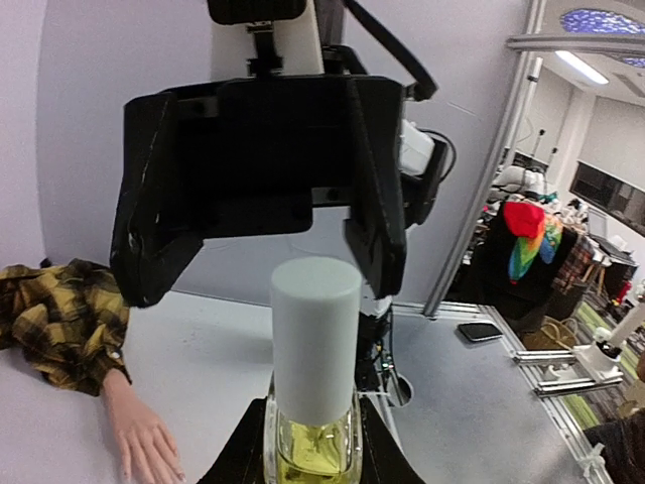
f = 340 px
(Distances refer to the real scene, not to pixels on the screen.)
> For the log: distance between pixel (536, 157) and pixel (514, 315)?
4.078 m
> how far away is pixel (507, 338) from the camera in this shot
0.863 m
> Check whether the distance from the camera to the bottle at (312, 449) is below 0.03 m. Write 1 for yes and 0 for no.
0
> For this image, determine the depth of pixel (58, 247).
0.724 m
